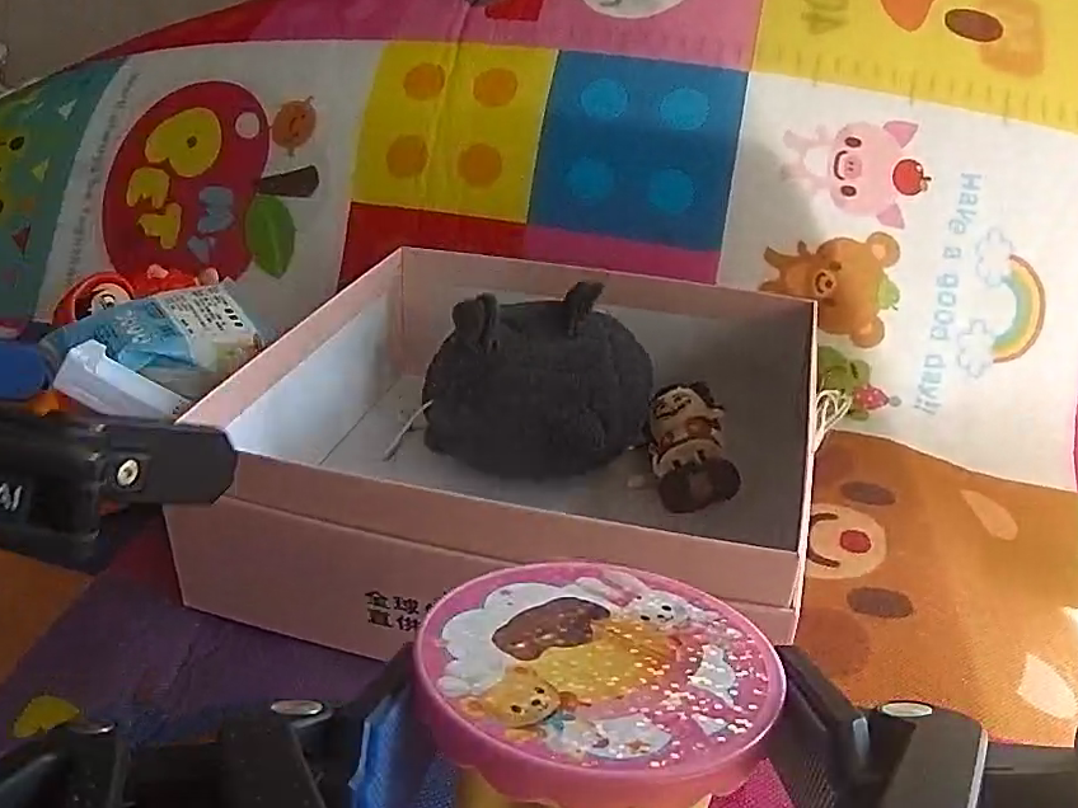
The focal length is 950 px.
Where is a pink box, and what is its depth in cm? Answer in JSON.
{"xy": [334, 541], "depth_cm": 27.3}
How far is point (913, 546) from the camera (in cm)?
36.7
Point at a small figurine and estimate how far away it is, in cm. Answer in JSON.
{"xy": [688, 460], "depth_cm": 37.2}
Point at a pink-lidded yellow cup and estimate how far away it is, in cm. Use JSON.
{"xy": [596, 701], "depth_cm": 11.2}
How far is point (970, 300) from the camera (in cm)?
45.7
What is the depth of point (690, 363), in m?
0.431
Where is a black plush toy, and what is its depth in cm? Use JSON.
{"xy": [533, 391], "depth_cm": 35.0}
